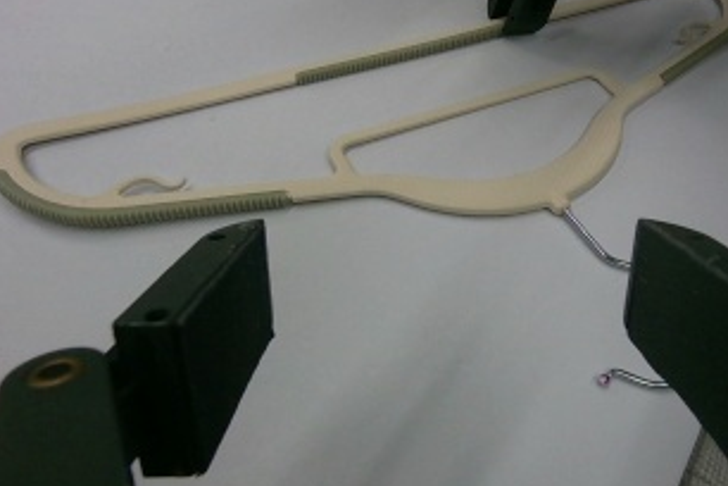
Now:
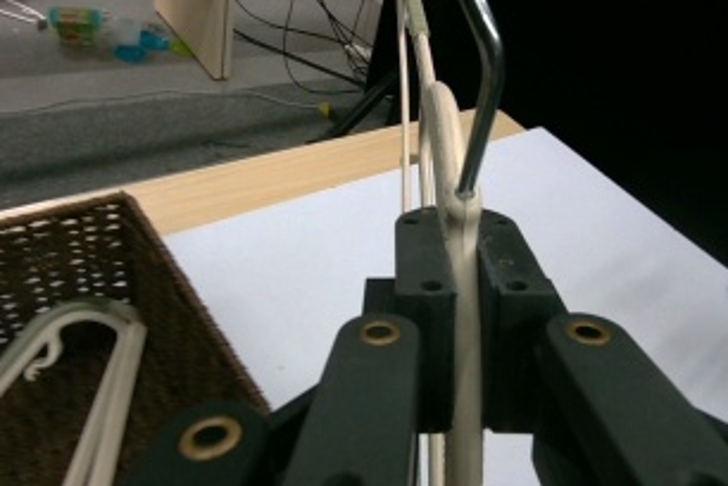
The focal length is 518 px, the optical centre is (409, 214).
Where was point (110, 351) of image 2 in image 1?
out of view
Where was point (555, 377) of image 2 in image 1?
on the gripper
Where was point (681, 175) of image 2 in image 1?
out of view
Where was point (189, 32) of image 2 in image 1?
out of view
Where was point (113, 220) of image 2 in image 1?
out of view
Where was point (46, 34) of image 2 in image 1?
out of view
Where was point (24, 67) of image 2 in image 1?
out of view
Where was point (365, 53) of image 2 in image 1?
out of view
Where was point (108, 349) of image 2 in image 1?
out of view
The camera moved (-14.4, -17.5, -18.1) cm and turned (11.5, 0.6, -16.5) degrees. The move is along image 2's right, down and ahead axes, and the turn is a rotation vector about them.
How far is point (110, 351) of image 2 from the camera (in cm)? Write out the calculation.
Match in image 1: out of view, so can't triangulate
Estimated depth ≈ 36.0 cm
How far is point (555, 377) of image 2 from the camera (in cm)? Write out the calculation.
Match in image 1: it moves with the camera, so can't triangulate
Estimated depth ≈ 6.8 cm
